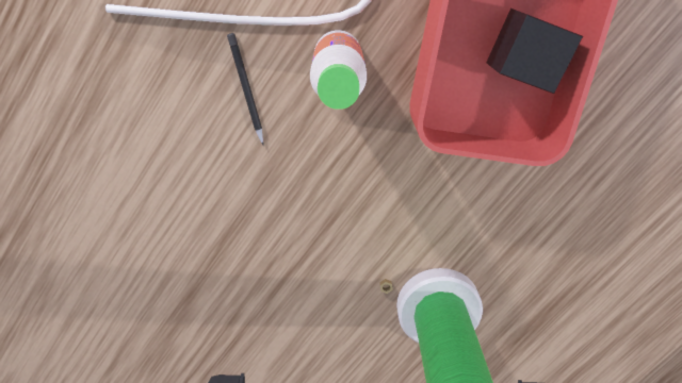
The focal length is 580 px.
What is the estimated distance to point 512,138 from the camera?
1.844ft

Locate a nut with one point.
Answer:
(384, 283)

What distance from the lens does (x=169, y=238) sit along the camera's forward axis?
1.987 ft

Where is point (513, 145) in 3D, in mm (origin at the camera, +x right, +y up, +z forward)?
(162, 44, 548)

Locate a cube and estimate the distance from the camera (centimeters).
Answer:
(533, 51), 47.9 centimeters

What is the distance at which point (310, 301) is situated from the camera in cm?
63.7

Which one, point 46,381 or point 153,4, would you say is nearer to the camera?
point 153,4

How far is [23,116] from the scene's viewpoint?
1.815 feet

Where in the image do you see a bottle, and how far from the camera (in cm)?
(338,69), 40.4 cm

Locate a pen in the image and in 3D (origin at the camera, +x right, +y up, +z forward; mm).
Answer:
(245, 85), at (-88, 97, 535)

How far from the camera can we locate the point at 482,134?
1.837 feet

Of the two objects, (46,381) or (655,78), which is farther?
(46,381)

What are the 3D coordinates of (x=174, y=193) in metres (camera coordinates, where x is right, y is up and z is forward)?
(-0.168, -0.002, 0.585)

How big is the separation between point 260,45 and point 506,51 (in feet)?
0.709

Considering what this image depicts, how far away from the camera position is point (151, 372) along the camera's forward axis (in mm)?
674

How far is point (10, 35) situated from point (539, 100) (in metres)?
0.488

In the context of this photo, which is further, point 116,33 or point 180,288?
point 180,288

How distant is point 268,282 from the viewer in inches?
24.69

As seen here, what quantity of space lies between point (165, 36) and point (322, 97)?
19.8cm

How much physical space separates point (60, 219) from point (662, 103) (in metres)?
0.604

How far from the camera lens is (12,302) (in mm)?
635

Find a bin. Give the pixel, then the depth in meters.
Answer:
(493, 100), 0.547 meters
